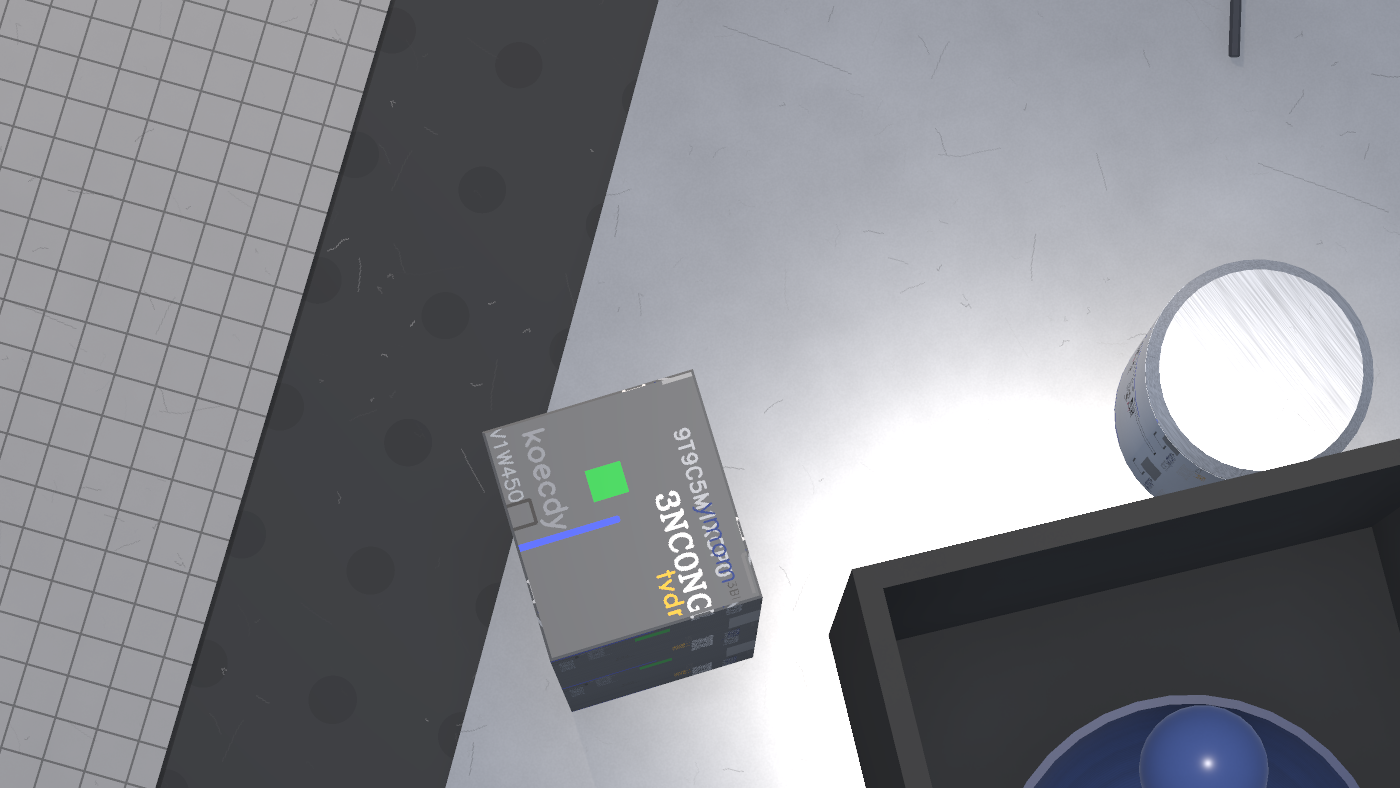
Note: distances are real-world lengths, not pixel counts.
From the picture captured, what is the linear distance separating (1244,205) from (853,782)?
24.5 centimetres

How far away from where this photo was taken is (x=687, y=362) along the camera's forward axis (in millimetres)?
1451

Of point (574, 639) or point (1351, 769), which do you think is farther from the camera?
point (1351, 769)

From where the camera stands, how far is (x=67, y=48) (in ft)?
7.24

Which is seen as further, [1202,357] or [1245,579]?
[1245,579]

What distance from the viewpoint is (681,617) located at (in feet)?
4.01

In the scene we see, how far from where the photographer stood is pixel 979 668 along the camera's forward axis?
143.2cm

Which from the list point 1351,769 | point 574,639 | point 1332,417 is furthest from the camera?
point 1351,769

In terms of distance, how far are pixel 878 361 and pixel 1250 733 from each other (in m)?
0.19

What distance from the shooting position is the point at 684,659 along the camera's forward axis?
1.36m

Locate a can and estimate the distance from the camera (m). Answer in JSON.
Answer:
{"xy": [1243, 378], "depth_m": 1.339}

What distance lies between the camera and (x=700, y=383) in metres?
1.45

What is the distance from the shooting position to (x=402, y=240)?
145.8cm

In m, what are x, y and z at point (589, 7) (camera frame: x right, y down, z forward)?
(-0.039, -0.137, 1.471)

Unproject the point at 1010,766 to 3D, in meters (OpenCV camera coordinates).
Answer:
(0.107, 0.128, 1.428)

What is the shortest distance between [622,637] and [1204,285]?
0.810ft

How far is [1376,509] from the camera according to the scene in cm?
136.9

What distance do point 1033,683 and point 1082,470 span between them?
7.7 centimetres
